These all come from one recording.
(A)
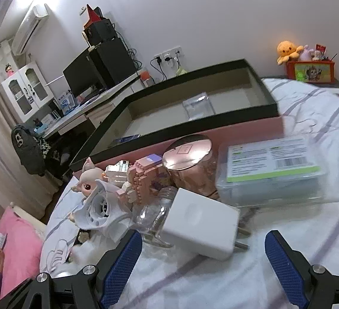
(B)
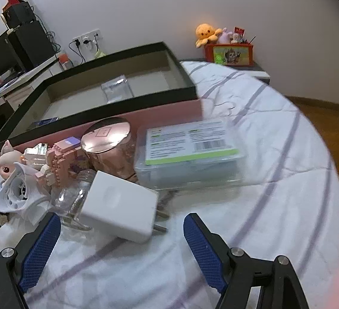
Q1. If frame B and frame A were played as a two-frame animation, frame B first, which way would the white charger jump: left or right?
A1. right

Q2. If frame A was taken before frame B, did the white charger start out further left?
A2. no

